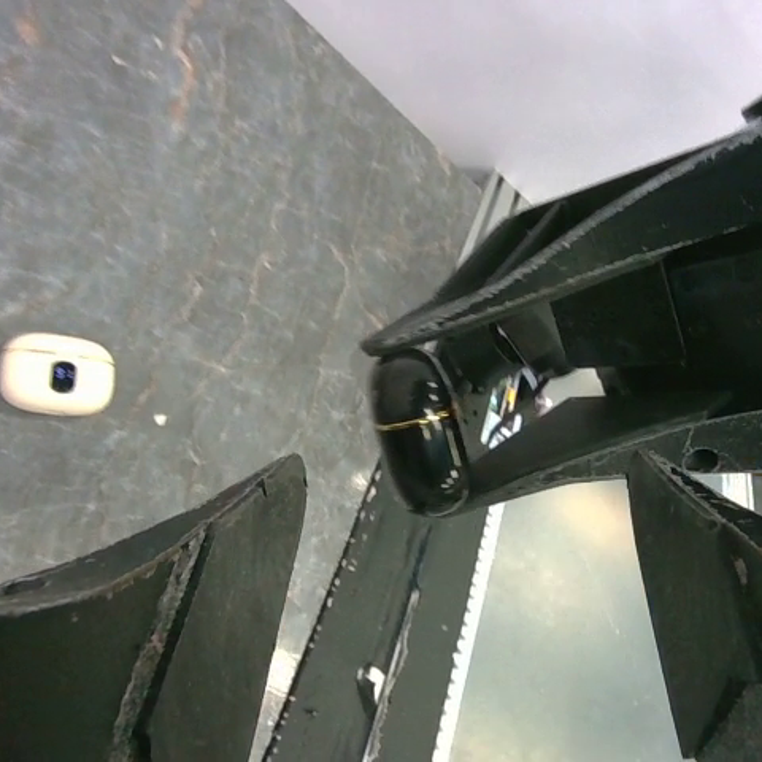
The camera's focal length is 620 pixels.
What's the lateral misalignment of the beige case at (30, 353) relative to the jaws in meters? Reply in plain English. Laterally, the beige case at (30, 353) lies away from the gripper tips by 0.235 m left.
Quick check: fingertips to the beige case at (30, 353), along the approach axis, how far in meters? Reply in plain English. The gripper's remaining advance to be level with the beige case at (30, 353) is 0.143 m.
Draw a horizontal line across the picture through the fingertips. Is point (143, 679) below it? Yes.
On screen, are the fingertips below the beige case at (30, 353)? Yes.
